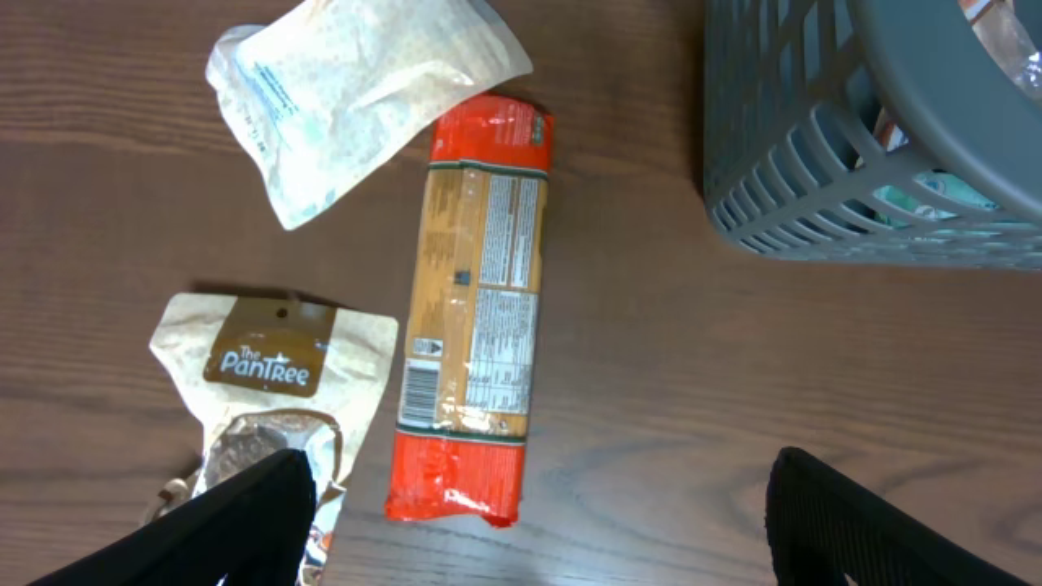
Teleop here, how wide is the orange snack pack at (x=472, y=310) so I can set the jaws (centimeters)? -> about 8.6 cm
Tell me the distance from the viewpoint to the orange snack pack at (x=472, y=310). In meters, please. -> about 0.352 m
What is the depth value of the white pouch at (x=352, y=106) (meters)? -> about 0.366 m
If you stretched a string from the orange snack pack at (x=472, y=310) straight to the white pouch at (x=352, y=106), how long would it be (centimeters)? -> about 16.5 cm
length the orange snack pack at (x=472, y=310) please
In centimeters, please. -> about 28.0 cm
